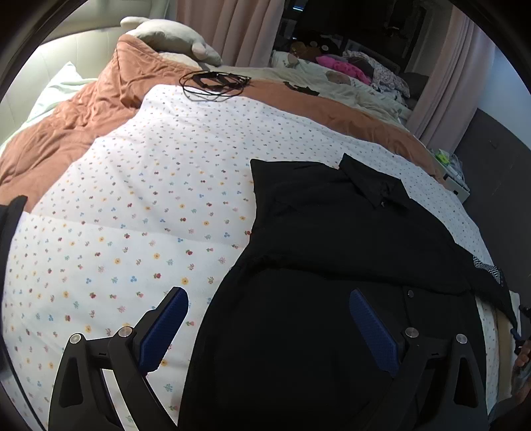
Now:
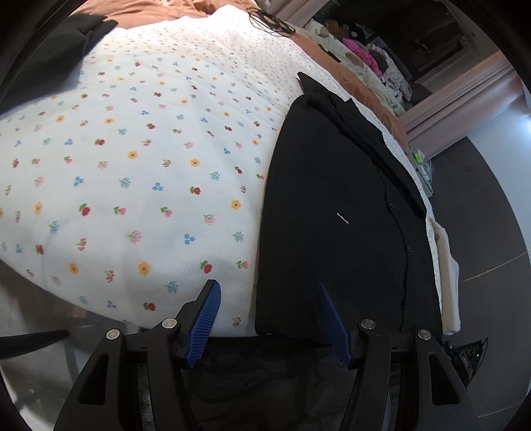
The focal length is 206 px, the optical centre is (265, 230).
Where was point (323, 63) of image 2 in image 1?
[296, 109]
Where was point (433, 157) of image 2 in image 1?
[456, 149]
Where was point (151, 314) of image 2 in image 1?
out of view
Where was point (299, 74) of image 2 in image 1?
[250, 165]
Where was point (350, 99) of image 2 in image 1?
[345, 157]
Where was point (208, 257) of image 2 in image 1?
out of view
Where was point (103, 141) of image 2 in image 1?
out of view
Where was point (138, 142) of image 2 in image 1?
out of view
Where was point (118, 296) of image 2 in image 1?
out of view
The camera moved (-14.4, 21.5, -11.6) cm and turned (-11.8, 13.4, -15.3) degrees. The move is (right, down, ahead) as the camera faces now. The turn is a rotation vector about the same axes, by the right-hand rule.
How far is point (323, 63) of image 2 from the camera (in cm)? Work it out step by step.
Match in image 1: (296, 109)
Lens distortion: too large to triangulate
Estimated depth ~ 59.4 cm
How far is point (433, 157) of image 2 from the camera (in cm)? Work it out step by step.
Match in image 1: (456, 149)
Lens distortion: too large to triangulate
Estimated depth ~ 156.3 cm
